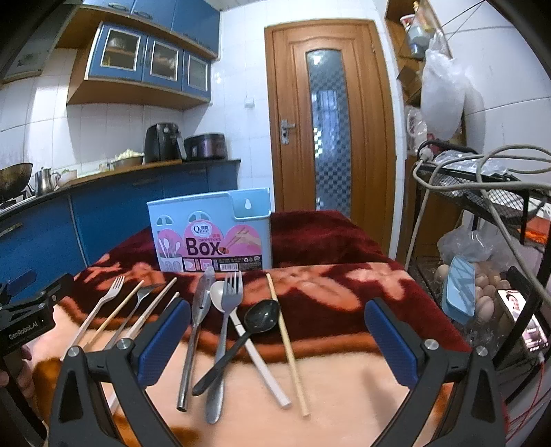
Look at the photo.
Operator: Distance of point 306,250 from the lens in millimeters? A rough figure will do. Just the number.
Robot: 350
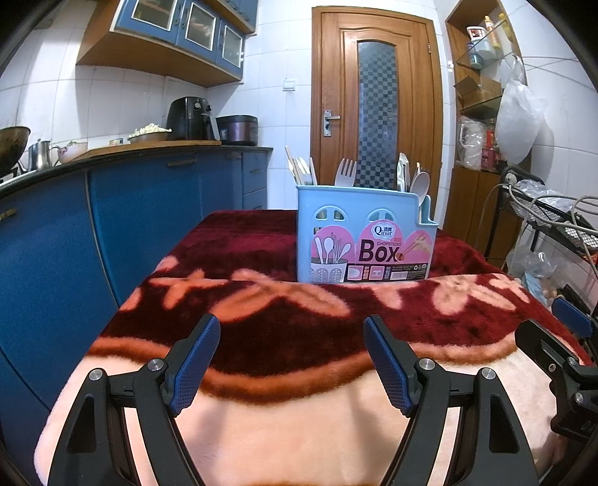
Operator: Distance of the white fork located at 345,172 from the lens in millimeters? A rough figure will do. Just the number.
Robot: 288
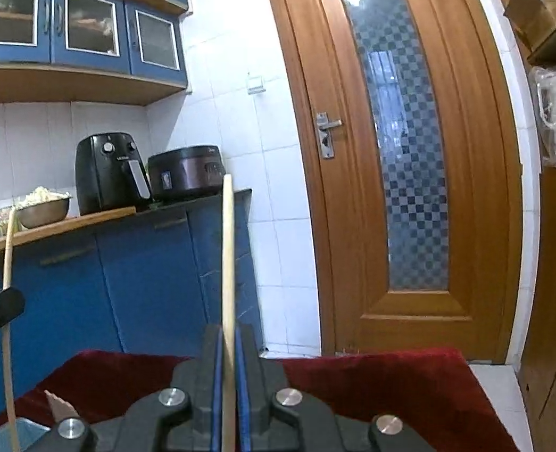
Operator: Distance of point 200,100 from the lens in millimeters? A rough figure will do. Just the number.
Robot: 1409
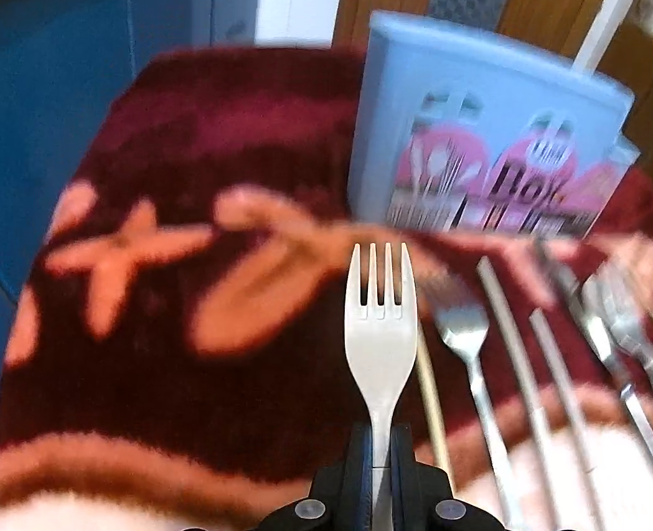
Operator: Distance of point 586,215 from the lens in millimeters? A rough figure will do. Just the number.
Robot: 231
